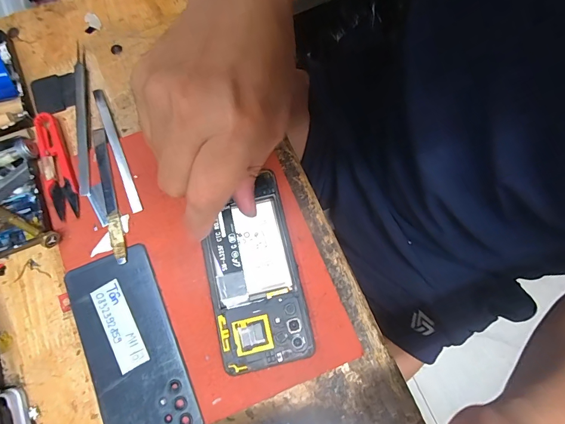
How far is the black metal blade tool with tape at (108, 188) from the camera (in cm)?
30.3
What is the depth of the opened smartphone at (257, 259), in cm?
28.2
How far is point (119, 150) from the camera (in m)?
0.312
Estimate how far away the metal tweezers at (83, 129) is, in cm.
32.1
